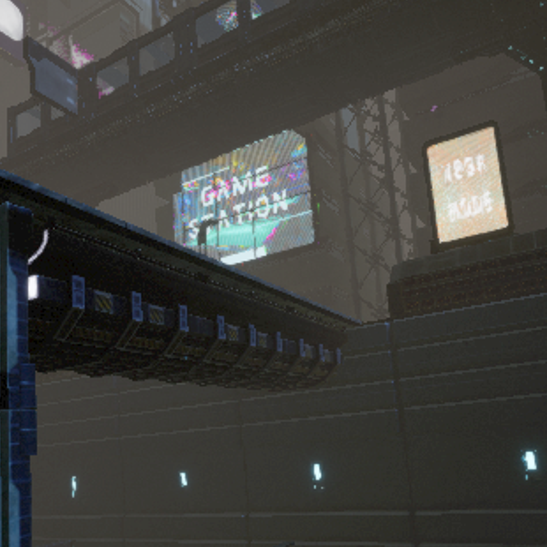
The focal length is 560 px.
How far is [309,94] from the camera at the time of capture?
85.6 ft

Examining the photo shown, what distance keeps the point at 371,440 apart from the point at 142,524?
33.3 feet

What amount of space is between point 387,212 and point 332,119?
8.23 meters

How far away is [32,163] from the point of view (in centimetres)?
3039

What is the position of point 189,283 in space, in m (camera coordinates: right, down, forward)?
(-1.70, 0.27, 11.52)

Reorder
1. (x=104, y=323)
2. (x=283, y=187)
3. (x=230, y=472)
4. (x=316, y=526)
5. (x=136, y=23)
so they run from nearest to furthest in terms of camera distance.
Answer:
1. (x=104, y=323)
2. (x=316, y=526)
3. (x=230, y=472)
4. (x=283, y=187)
5. (x=136, y=23)

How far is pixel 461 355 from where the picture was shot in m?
16.8

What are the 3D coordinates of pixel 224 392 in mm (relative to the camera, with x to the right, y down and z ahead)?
(-1823, 4547, 20637)

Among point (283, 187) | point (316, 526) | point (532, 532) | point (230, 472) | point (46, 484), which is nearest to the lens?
point (532, 532)

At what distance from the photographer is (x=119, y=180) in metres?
32.0

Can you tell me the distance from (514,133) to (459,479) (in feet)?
65.4

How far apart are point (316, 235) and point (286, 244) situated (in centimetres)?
193

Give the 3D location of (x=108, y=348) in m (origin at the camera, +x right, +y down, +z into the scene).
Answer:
(-2.99, 1.41, 10.10)

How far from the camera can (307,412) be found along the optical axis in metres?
18.8

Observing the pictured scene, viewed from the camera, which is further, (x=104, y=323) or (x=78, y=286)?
(x=104, y=323)

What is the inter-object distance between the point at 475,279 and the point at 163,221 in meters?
25.1

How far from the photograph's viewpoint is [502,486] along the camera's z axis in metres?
15.6

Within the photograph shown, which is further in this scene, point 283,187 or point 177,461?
point 283,187

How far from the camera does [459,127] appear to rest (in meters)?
30.0

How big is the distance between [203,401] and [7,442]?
46.4ft

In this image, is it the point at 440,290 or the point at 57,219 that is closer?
the point at 57,219

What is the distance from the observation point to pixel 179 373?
1258 centimetres

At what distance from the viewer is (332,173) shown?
3564 centimetres
